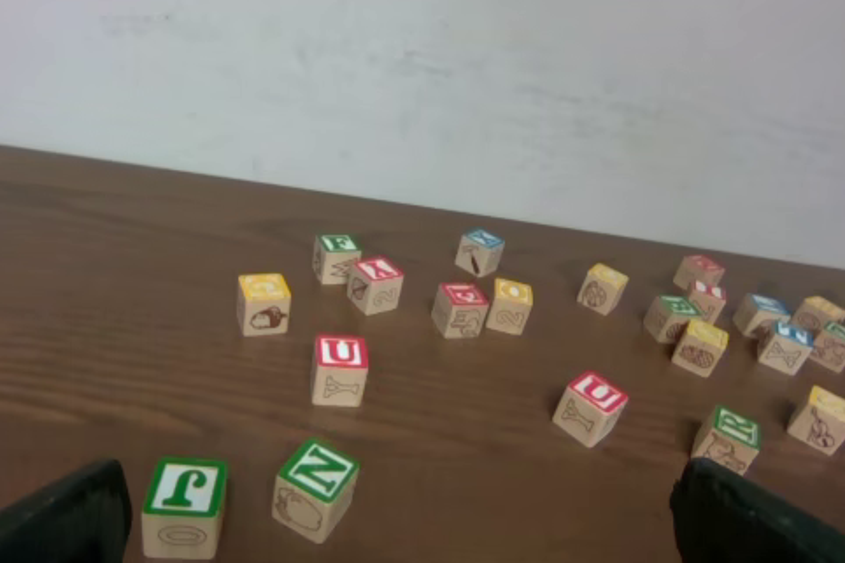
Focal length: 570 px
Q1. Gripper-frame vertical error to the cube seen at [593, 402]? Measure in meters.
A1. down: 0.141 m

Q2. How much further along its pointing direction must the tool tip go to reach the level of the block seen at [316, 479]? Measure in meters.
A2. 0.124 m

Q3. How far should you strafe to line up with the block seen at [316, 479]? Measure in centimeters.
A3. left: 3.6 cm

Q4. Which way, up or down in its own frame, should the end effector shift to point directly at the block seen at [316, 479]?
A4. down

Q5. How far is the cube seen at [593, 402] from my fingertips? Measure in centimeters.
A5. 27.9 cm

